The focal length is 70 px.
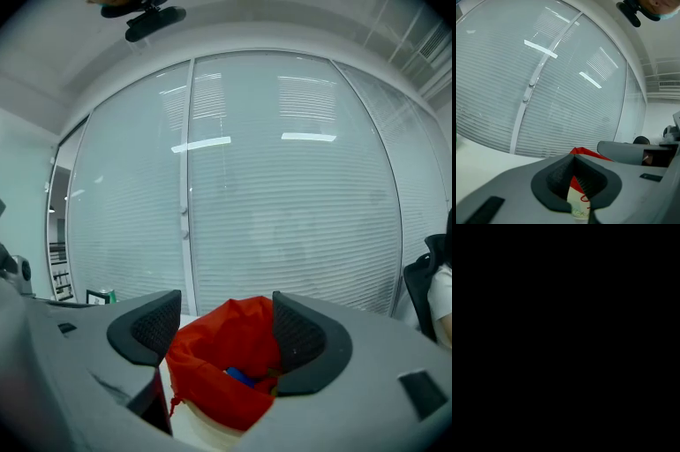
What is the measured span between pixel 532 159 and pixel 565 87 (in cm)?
48.7

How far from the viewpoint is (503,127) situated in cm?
34.0

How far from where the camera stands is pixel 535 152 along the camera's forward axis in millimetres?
419

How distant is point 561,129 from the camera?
496mm

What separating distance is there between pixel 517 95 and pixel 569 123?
0.37 meters

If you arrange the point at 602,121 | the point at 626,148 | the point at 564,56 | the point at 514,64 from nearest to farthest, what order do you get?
1. the point at 626,148
2. the point at 514,64
3. the point at 564,56
4. the point at 602,121

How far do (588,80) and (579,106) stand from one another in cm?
23.5

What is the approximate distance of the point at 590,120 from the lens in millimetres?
608

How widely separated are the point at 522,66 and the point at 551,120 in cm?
37.1

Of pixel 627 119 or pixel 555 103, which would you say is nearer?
pixel 555 103

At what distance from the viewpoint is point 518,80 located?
0.37 meters

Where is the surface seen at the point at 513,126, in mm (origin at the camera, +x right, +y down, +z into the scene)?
(-307, 80, 367)

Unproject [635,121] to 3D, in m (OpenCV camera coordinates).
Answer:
(1.408, 0.192, 1.219)

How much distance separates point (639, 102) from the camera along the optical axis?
4.390 ft

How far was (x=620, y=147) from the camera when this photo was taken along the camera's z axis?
139 mm

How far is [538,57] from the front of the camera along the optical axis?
1.310 ft

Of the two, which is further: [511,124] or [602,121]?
[602,121]

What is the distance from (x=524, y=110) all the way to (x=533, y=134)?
14.7cm

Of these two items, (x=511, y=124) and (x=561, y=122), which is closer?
(x=511, y=124)

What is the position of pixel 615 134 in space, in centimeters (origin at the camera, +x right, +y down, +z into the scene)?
(59.0, 27.7, 81.2)

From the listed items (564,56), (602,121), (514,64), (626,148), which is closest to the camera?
(626,148)

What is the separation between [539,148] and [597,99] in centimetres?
60.6

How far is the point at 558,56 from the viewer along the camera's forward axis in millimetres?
450
